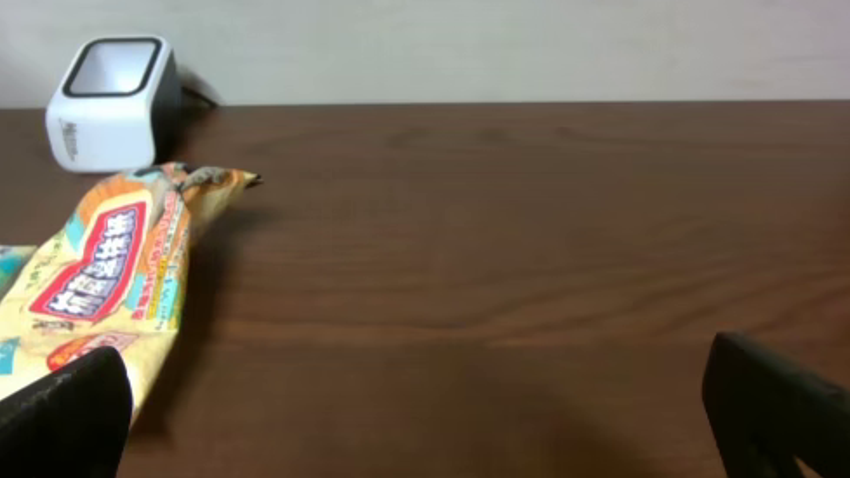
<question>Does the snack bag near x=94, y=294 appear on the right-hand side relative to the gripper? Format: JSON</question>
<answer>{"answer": false}</answer>
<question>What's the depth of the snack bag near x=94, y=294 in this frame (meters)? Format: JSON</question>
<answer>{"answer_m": 0.306}</answer>
